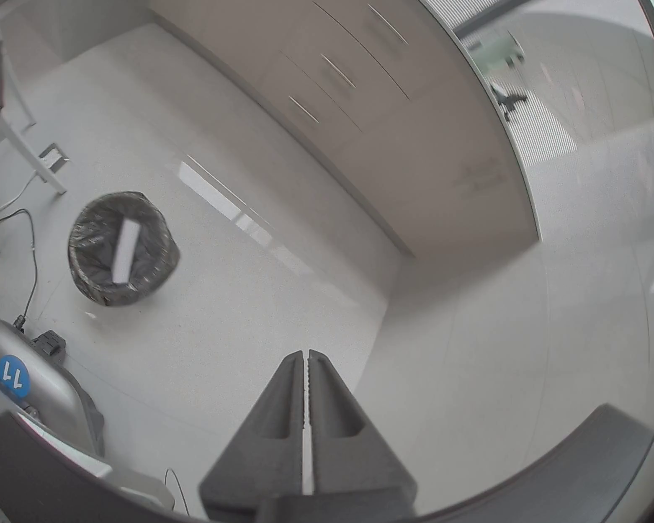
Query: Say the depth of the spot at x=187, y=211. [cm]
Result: 64.3 cm, roughly.
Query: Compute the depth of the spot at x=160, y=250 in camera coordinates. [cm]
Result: Maybe 39.9 cm.
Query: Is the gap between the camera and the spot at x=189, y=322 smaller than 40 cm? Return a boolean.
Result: False
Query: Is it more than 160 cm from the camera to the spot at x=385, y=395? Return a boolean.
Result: False
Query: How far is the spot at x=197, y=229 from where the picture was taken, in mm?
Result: Around 663 mm.
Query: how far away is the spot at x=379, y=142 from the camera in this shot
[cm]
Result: I'd estimate 75.8 cm.
